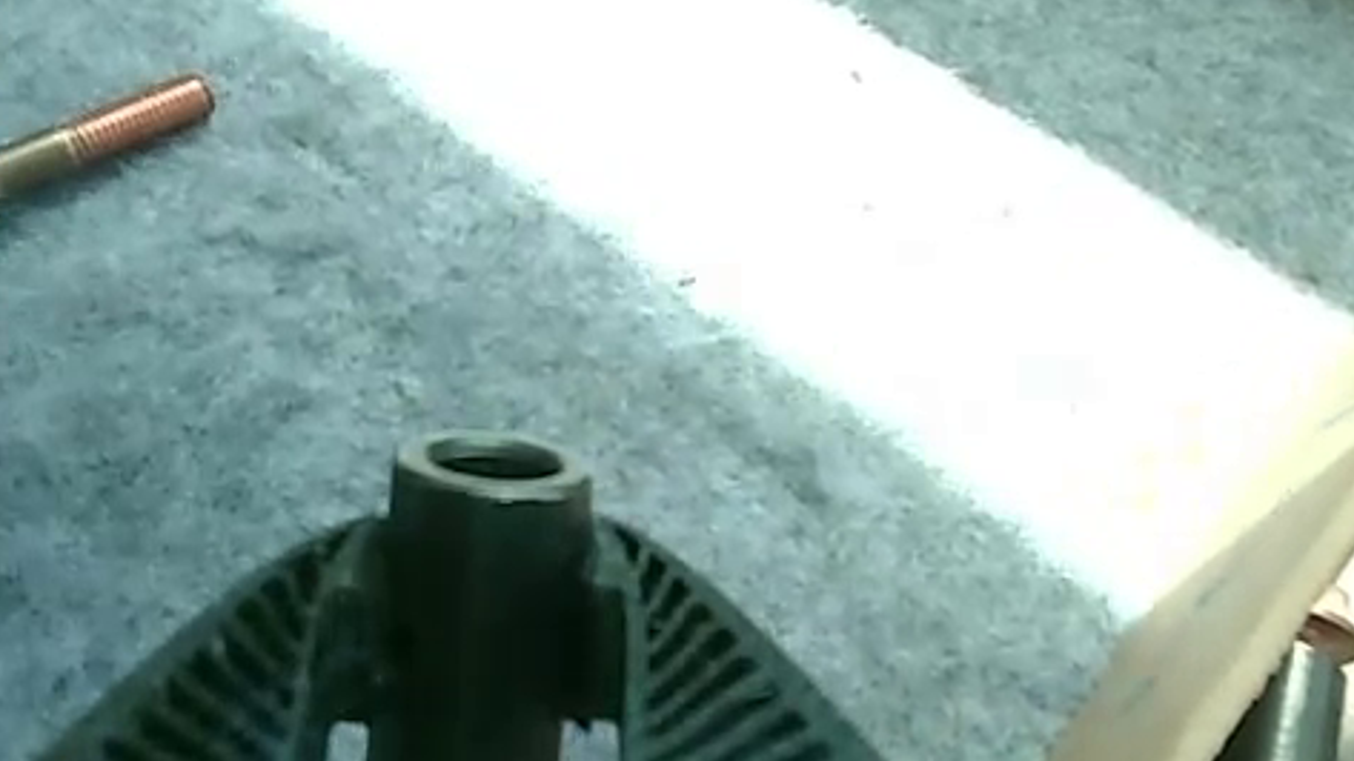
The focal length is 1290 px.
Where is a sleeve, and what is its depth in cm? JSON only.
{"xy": [476, 625], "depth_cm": 12.1}
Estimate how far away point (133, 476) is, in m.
0.217
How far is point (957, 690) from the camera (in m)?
0.217
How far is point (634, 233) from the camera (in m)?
0.255
